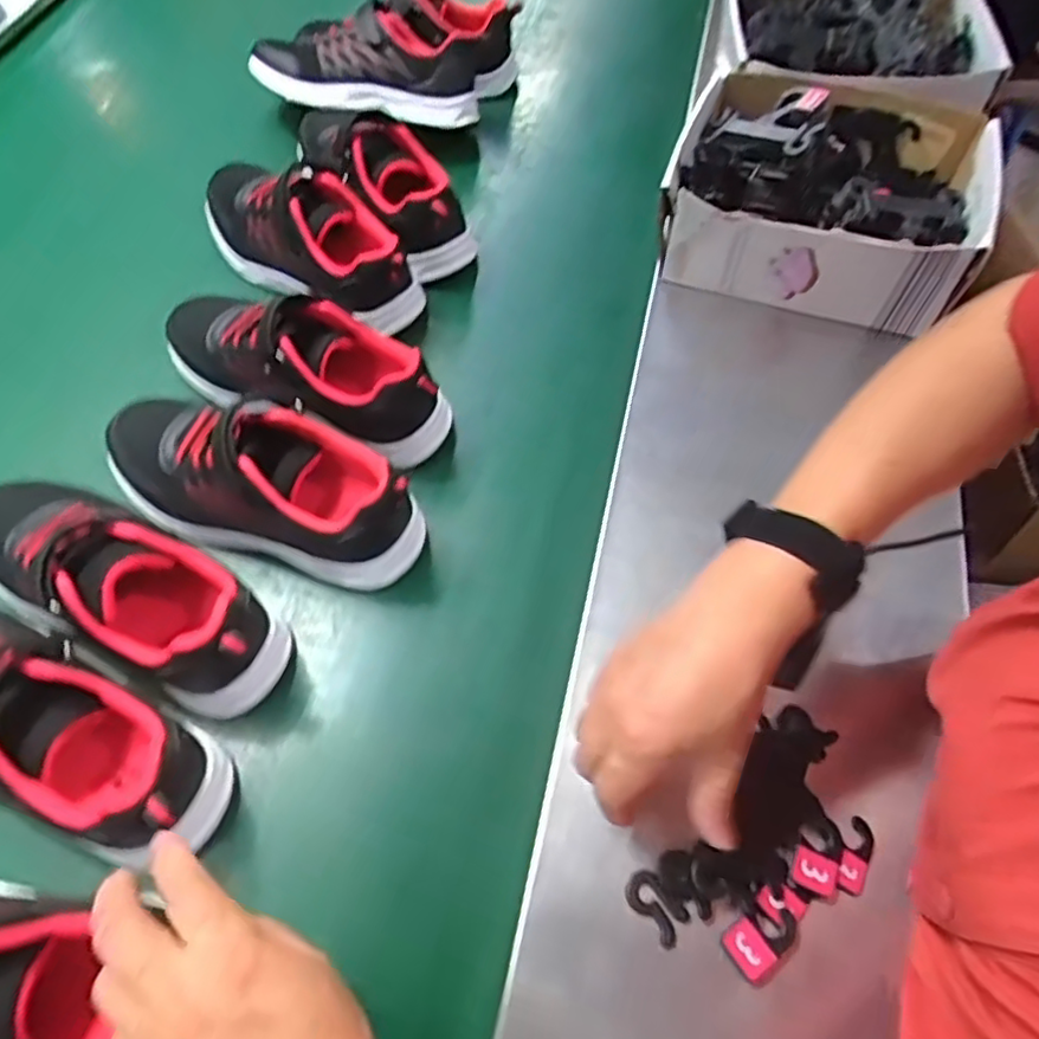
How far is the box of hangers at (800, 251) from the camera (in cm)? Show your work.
Edge pixels: (668, 165), (994, 241)
Real size across the line of sight ≈ 28.7 cm
Apparent size = √((994 − 668)² + (241 − 165)²) = 335 px
Focal length ≈ 730 px
Distance from the camera = focal length × real size / apparent size = 730 × 28.7 / 335 = 62.5 cm
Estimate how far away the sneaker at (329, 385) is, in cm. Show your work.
Edge pixels: (167, 318), (454, 423)
Real size across the line of sight ≈ 23.5 cm
Apparent size = √((454 − 167)² + (423 − 318)²) = 306 px
Distance from the camera = focal length × real size / apparent size = 730 × 23.5 / 306 = 56.1 cm
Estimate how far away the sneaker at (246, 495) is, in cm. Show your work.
Edge pixels: (105, 433), (426, 535)
Real size across the line of sight ≈ 23.4 cm
Apparent size = √((426 − 105)² + (535 − 433)²) = 337 px
Distance from the camera = focal length × real size / apparent size = 730 × 23.4 / 337 = 50.7 cm
